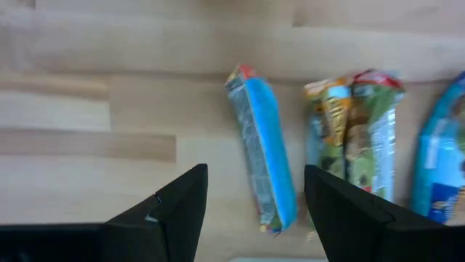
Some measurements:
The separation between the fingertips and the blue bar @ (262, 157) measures 56 millimeters.
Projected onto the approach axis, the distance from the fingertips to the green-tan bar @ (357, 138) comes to 65 millimeters.
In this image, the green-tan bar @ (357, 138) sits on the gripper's right.
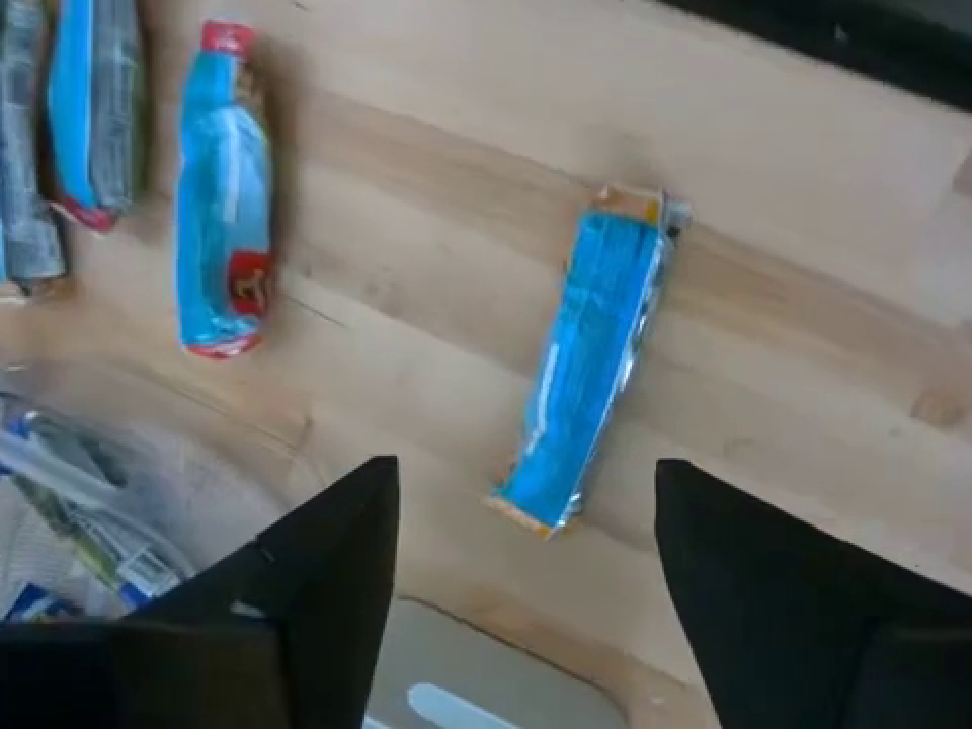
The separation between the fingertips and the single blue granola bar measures 130 millimeters.
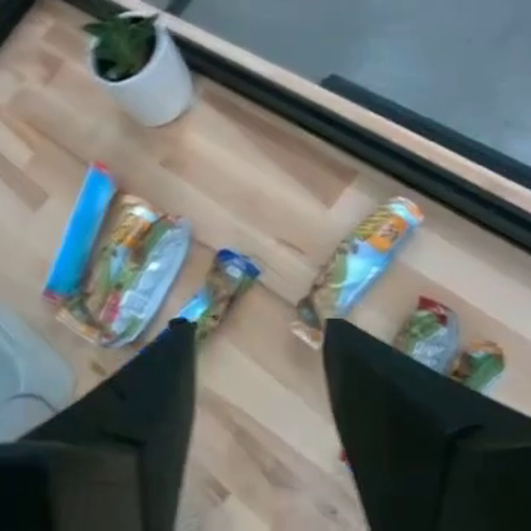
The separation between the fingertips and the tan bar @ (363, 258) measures 268 millimeters.
